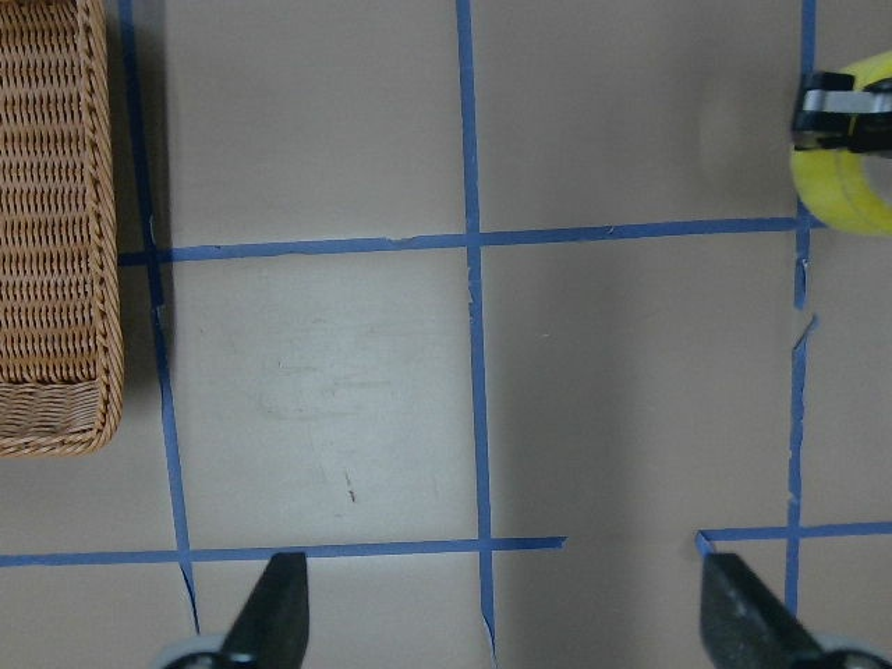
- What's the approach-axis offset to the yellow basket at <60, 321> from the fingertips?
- Looks like 31.9 cm.
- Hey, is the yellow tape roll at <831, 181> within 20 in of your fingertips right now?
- yes
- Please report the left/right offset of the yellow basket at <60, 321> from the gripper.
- I'd say 29.9 cm to the left.
